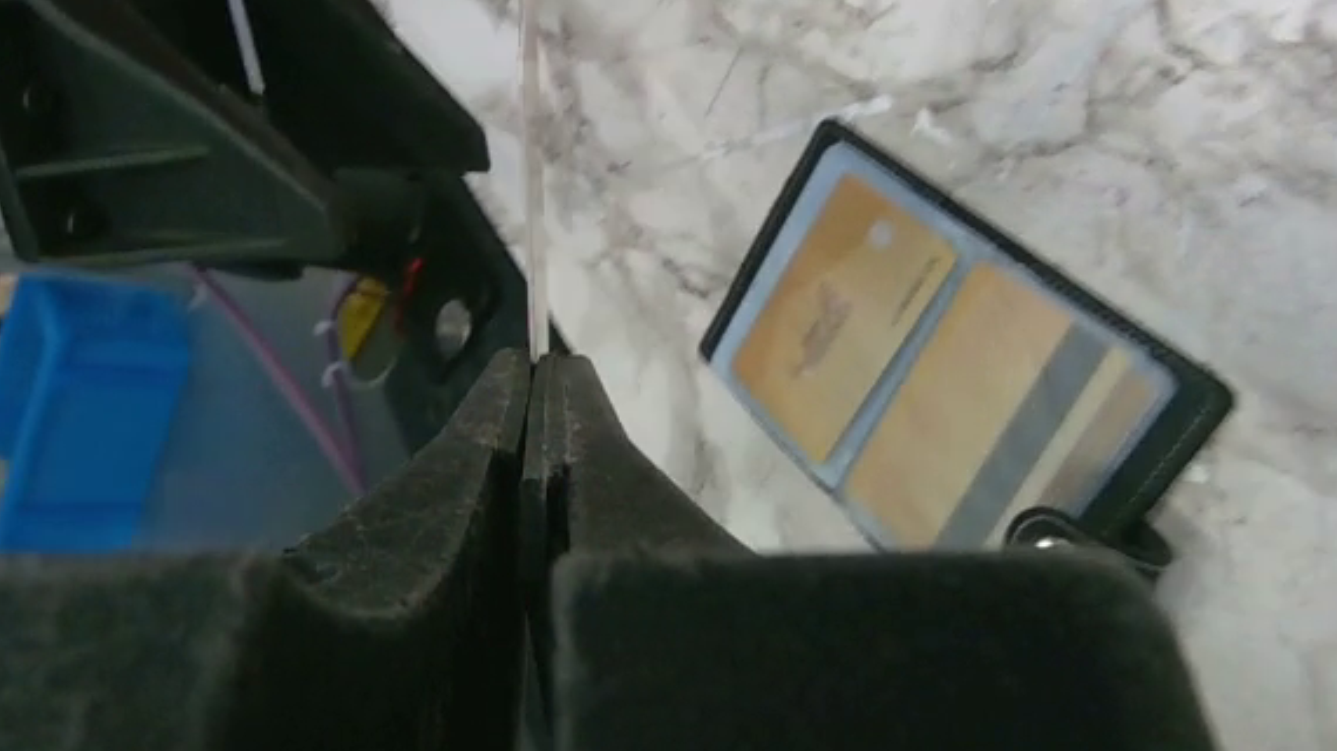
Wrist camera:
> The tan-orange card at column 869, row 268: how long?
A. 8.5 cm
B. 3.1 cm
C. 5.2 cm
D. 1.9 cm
A. 8.5 cm
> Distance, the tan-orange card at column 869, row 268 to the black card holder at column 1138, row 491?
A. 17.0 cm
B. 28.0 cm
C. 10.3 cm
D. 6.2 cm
C. 10.3 cm
